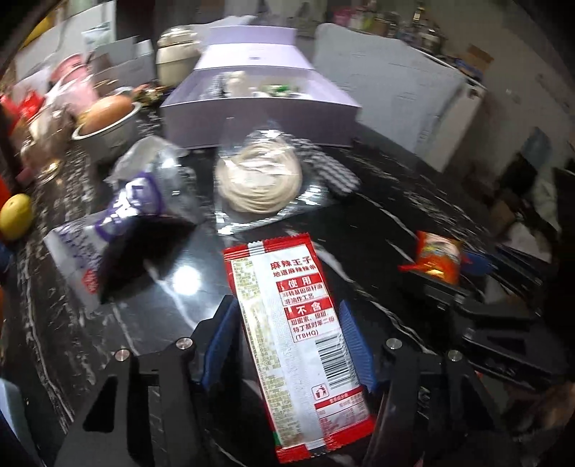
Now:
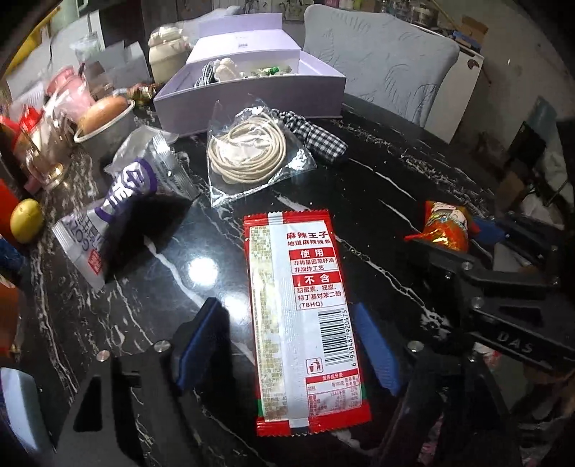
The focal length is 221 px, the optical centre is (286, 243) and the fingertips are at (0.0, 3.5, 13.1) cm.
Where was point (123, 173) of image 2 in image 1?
[127, 188]
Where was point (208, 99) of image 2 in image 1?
[219, 113]
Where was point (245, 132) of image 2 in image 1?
[257, 156]
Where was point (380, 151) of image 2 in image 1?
[386, 186]
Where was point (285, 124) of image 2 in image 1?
[297, 152]
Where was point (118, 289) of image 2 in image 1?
[115, 313]
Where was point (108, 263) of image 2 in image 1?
[105, 284]
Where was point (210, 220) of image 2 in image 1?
[216, 248]
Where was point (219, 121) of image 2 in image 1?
[229, 140]
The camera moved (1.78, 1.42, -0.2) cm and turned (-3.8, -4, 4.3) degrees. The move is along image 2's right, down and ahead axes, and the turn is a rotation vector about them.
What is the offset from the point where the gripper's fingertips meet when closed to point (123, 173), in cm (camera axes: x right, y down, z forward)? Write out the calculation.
In image 1: (127, 188)
Lens distortion: too large to triangulate
Depth ≈ 11.9 cm
Right of the camera ≈ -11.5 cm
Down from the camera ≈ -4.9 cm
Offset = (right, down, depth) - fingertips = (-11.5, -4.9, 11.9) - (0.0, 3.5, 13.1) = (-11.5, -8.4, -1.2) cm
Is that point where the fingertips would close? no
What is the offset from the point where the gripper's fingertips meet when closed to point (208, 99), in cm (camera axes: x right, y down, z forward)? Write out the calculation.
In image 1: (219, 113)
Lens distortion: too large to triangulate
Depth ≈ 18.9 cm
Right of the camera ≈ -8.3 cm
Down from the camera ≈ -15.4 cm
Offset = (right, down, depth) - fingertips = (-8.3, -15.4, 18.9) - (0.0, 3.5, 13.1) = (-8.3, -18.9, 5.8) cm
Is that point where the fingertips would close? no
